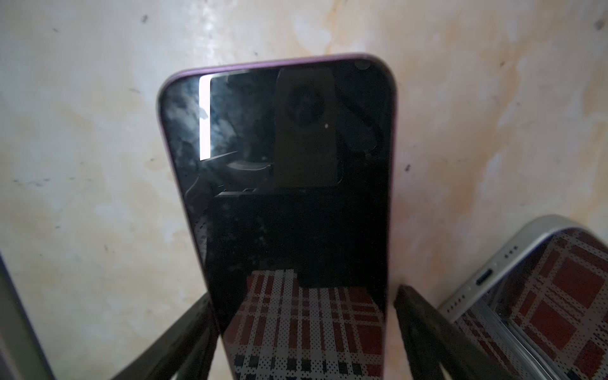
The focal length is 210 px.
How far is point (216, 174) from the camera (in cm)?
7.0
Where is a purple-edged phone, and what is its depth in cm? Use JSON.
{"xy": [250, 180], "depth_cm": 7.0}
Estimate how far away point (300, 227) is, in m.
0.076
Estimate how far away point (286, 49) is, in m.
0.061
